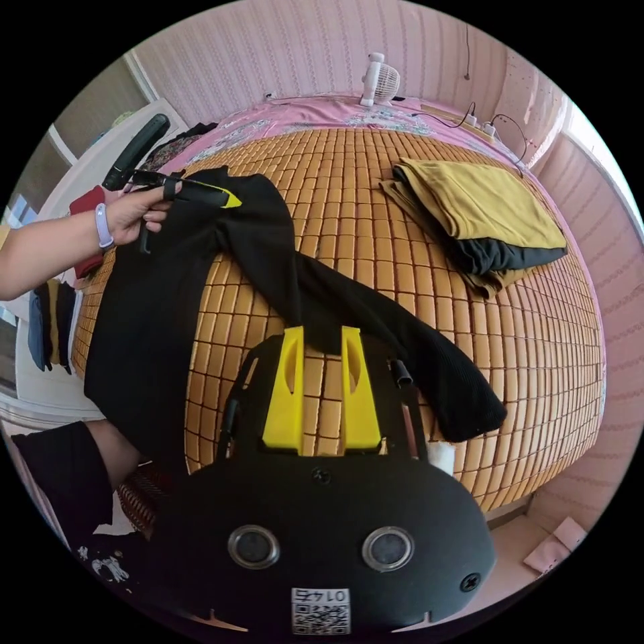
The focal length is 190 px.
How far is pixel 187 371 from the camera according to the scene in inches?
7.43

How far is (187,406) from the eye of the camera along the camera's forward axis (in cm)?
17.8

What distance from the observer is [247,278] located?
0.675 ft

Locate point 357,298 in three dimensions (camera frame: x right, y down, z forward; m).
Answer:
(0.032, -0.028, 0.176)

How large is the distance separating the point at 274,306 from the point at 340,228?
0.417ft

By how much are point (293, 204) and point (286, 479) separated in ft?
0.996

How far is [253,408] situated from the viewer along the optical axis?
68 millimetres

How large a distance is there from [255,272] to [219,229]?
0.111 m

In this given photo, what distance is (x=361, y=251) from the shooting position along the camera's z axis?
0.201 m

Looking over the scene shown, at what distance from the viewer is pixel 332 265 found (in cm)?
20.0

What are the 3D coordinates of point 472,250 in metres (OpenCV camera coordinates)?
(0.163, -0.083, 0.156)

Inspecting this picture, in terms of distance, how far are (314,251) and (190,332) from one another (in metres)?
0.181

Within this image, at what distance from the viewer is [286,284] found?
194mm

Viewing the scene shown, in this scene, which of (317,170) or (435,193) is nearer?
(435,193)

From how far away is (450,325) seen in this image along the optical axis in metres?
0.167

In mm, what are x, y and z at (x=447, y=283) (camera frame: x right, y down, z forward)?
(137, -48, 177)

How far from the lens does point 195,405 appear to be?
17.7 centimetres

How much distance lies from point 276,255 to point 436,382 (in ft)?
0.696

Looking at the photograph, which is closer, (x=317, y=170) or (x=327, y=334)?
(x=327, y=334)

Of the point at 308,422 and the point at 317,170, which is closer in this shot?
the point at 308,422

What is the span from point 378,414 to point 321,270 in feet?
0.512
